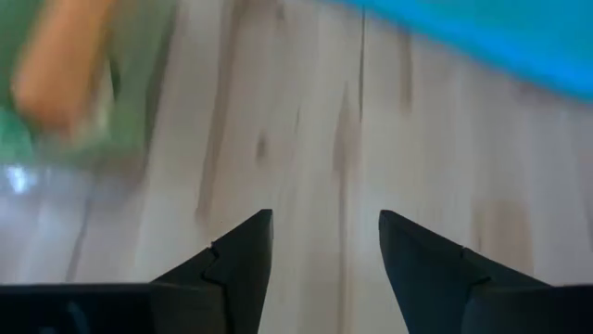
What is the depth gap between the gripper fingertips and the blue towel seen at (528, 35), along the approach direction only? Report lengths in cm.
20 centimetres

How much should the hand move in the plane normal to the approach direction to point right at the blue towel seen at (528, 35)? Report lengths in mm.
Right 196 millimetres, up 78 millimetres

